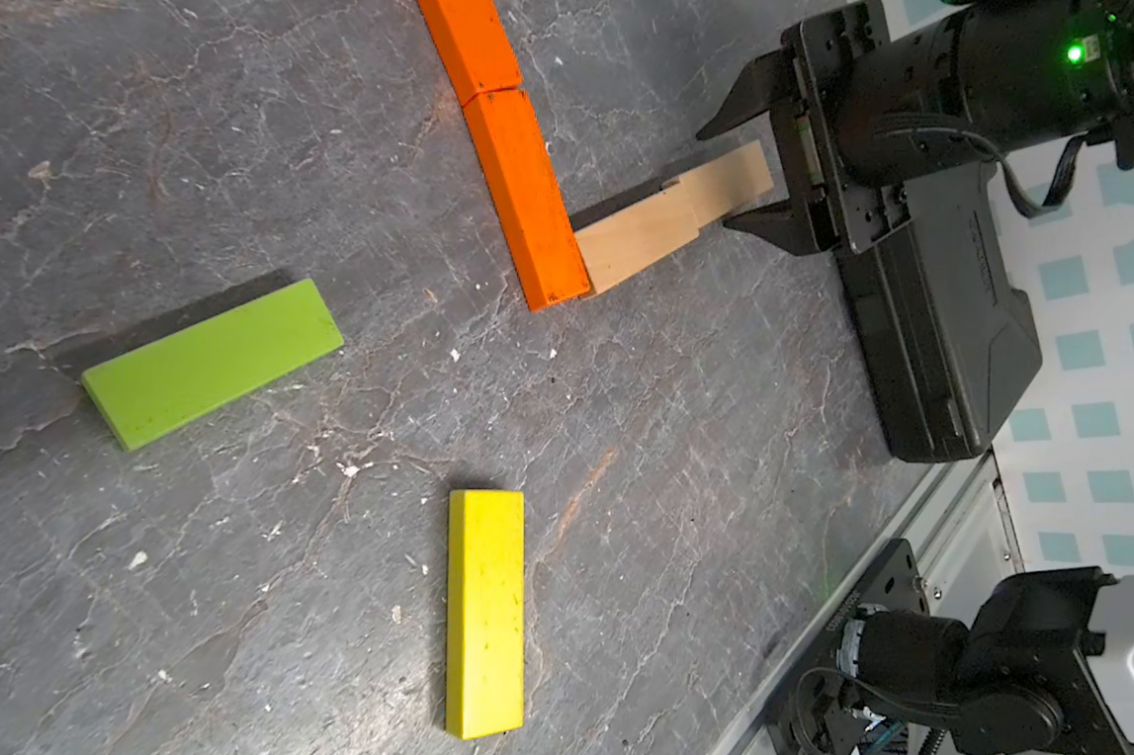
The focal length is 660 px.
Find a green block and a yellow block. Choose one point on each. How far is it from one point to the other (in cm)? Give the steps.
Green block: at (185, 376), depth ~ 20.4 cm
Yellow block: at (487, 515), depth ~ 26.6 cm
Gap across the image ~ 9.9 cm
Depth gap = 26.6 - 20.4 = 6.2 cm
Total distance = sqrt(gap across the image**2 + depth gap**2) = sqrt(9.9**2 + 6.2**2) = 11.7 cm
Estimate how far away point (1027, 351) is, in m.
0.54
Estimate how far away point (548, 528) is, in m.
0.30
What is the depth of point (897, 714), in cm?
40.2
